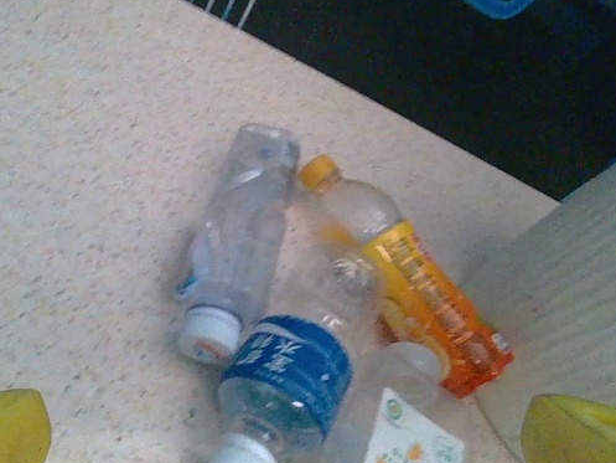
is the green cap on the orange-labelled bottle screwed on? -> That bottle's cap is yellow-orange, not green, and it looks to be on.
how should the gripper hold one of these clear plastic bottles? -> Grip it gently around the middle, since thin plastic crushes easily.
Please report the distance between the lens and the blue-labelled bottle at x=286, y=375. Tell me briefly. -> Depth: 0.236 meters.
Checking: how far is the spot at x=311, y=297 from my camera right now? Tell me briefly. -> Roughly 0.287 meters from the viewpoint.
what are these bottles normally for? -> Holding drinks
